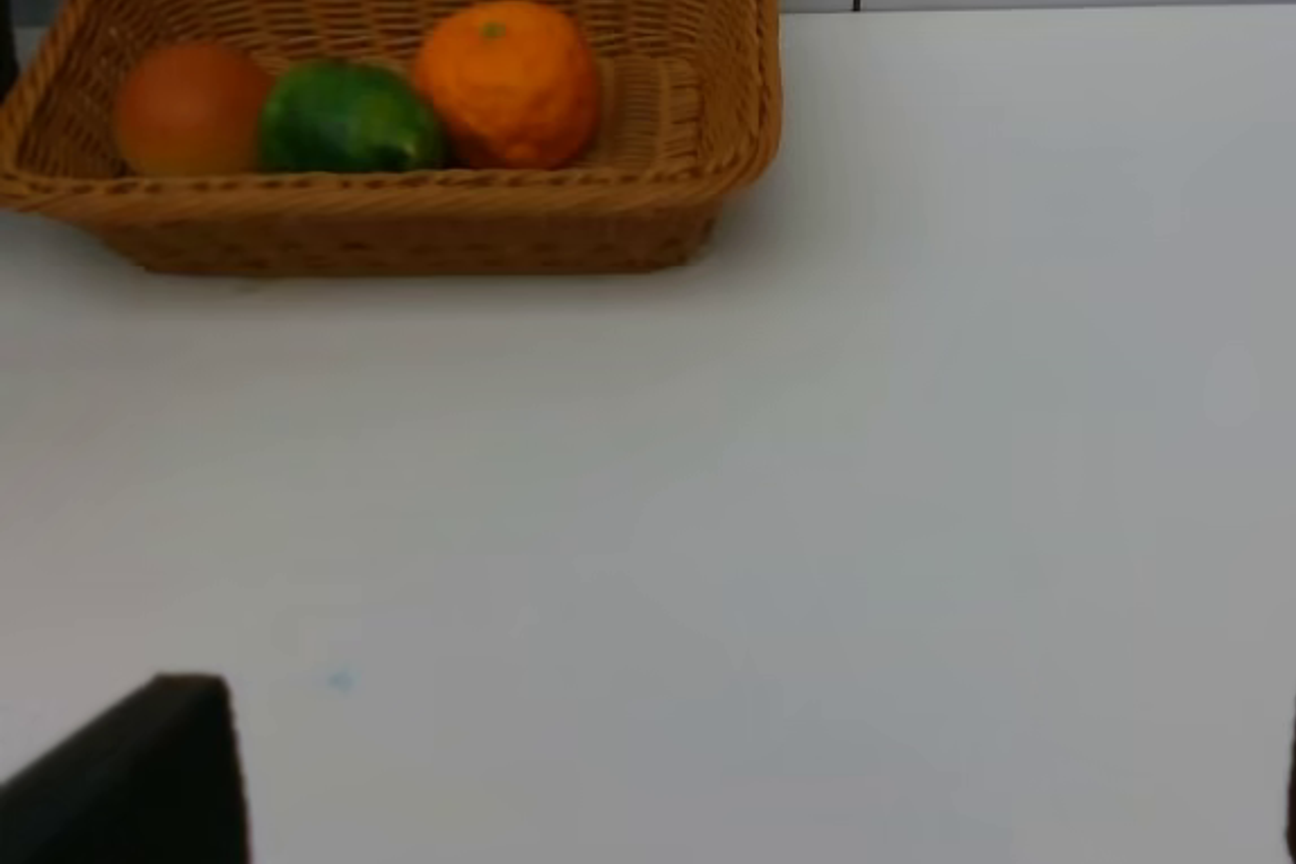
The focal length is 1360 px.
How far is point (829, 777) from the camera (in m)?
0.402
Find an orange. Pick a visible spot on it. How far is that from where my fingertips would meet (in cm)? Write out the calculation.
Where the fingertips would meet: pixel (770, 732), depth ≈ 12.0 cm
Orange: pixel (504, 68), depth ≈ 54.7 cm
Ahead = object depth - fingertip depth = 54.7 - 12.0 = 42.7 cm
Right of the fingertips ≈ -9.0 cm
Down from the fingertips ≈ -15.7 cm
Straight-line distance = √(ahead² + right² + down²) = √(42.7² + (-9.0)² + (-15.7)²) = 46.4 cm
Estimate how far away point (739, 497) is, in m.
0.475
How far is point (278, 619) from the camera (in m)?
0.445
